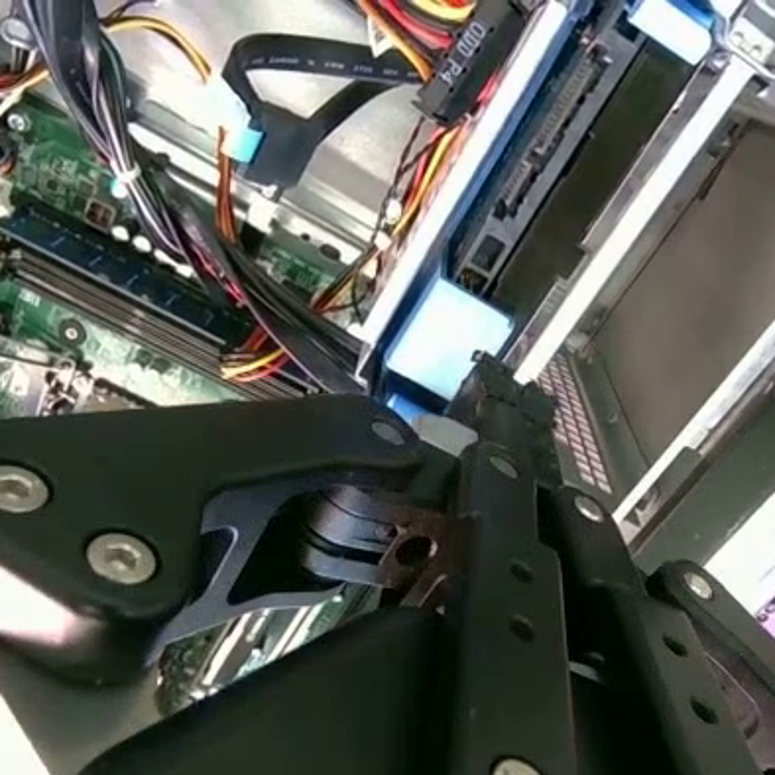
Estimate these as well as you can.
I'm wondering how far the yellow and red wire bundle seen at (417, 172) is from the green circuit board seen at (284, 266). 0.098 meters
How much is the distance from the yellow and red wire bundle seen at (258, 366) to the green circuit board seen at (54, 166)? 0.123 meters
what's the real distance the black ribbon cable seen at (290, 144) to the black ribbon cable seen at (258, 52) 0.049 meters
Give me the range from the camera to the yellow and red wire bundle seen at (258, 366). 0.275 meters
